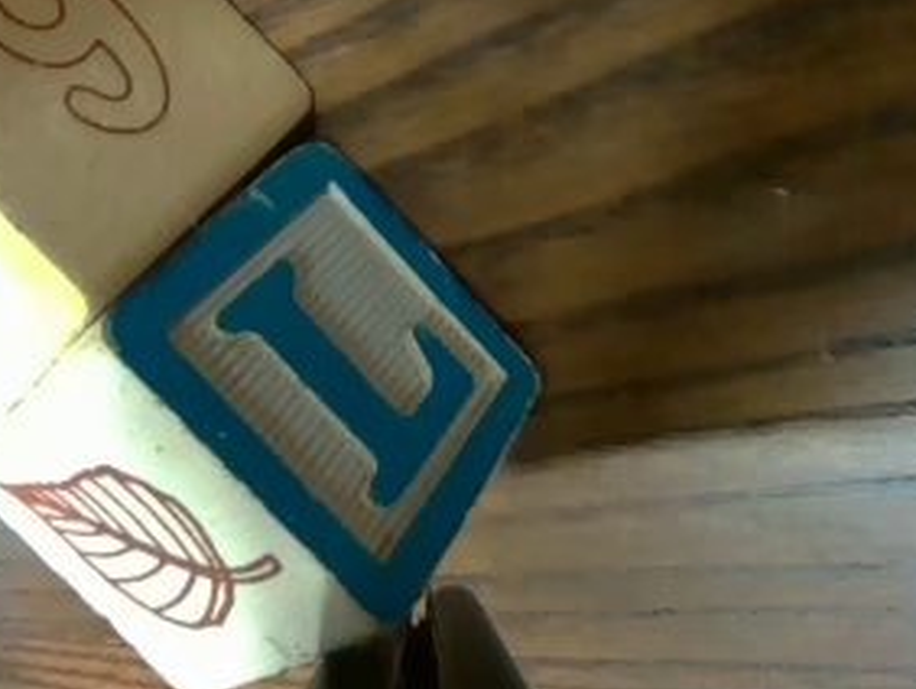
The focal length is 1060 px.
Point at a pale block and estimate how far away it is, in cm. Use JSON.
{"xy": [235, 469], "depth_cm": 7.4}
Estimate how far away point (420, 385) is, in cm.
8.6
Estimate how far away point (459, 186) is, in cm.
8.9
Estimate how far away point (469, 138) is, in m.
0.09
